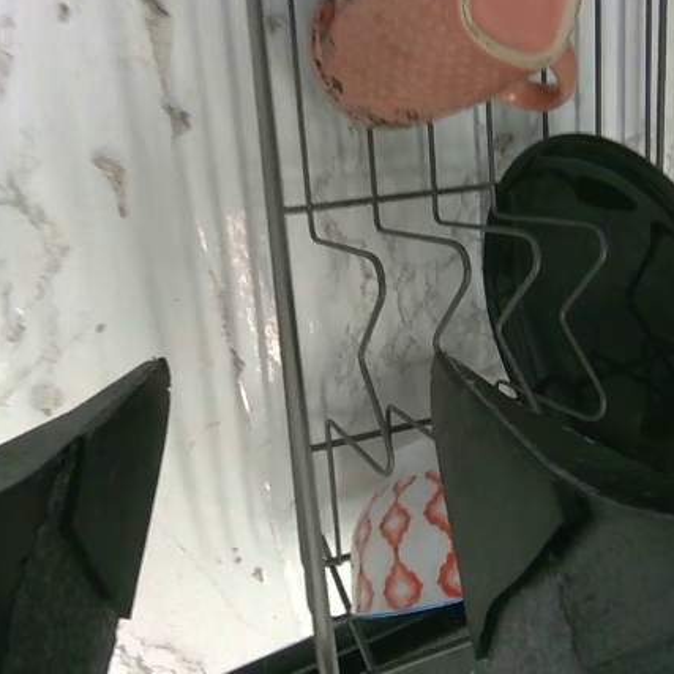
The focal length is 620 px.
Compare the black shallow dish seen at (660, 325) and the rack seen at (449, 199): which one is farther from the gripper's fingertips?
rack

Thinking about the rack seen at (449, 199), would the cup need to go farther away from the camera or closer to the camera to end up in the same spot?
farther

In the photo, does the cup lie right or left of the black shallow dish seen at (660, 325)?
left

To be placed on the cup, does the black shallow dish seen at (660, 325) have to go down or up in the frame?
up

